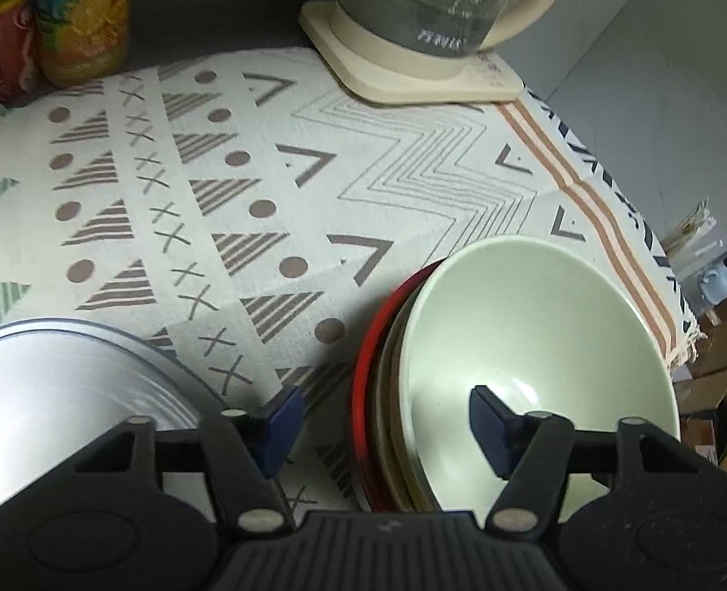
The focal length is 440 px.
What's the camera's distance to the silver plate at [43, 403]? -> 162 mm
Is the pale green bowl at [539, 362] nearer to the point the photo was taken from than the spot at [451, 97]? -> yes
Please tell me the depth of the spot at [708, 96] as seen from the camera. -> 620 mm
In this picture, how far from the camera is the spot at [599, 14]? -> 681 mm
The spot at [106, 285] is how far from the camera? -> 211 mm
Give me the range from the camera to the spot at [250, 127]. -> 291 mm
